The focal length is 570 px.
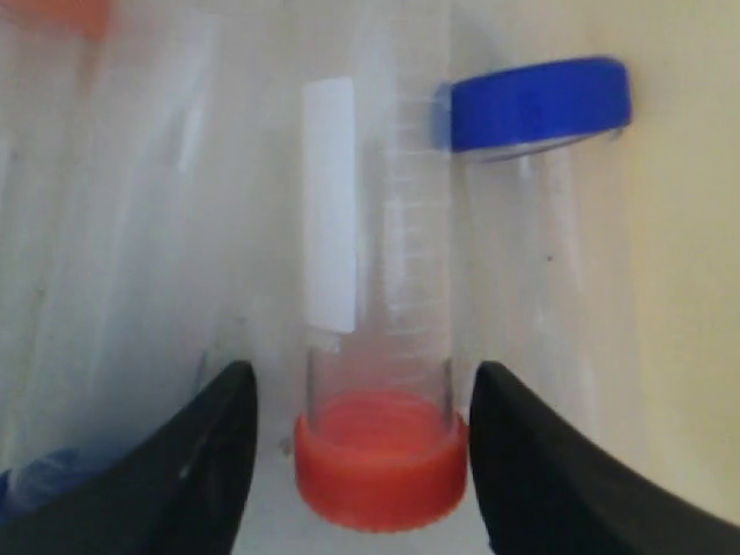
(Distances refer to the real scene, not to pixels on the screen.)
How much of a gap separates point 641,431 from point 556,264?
5.1cm

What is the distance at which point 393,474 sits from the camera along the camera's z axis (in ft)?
0.351

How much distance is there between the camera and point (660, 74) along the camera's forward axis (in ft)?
0.438

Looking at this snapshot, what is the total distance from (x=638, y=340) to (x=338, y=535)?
0.089m

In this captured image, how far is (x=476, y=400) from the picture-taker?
112 millimetres

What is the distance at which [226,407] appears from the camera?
95 millimetres

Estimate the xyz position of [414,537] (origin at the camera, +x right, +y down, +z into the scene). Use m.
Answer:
(0.011, 0.070, 0.141)

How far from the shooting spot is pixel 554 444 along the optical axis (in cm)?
8.4

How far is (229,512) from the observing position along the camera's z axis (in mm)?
97

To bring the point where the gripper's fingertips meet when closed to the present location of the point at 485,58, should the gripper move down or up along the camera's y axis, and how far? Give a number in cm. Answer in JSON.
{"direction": "up", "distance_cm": 7.7}

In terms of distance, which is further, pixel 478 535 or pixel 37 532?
pixel 478 535

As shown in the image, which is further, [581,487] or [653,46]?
[653,46]

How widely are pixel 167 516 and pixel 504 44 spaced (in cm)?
11.5

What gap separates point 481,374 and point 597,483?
3.8cm

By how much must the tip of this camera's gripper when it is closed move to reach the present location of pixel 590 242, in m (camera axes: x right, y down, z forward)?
(0.054, -0.035, 0.018)

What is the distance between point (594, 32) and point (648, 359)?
0.264 ft

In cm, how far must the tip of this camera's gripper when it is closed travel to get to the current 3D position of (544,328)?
5.0

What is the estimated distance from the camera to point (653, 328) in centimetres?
14.4

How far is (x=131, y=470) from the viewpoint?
0.077 meters

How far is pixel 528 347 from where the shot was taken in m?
0.140

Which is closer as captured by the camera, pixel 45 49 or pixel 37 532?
pixel 37 532

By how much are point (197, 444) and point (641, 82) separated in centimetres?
12.2

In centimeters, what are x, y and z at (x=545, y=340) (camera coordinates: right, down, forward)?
(4.3, 2.1, 14.1)

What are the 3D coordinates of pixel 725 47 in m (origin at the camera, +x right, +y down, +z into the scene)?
(0.083, -0.048, 0.133)

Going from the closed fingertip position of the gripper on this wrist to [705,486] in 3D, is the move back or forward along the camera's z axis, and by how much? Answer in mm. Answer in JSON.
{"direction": "forward", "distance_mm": 34}
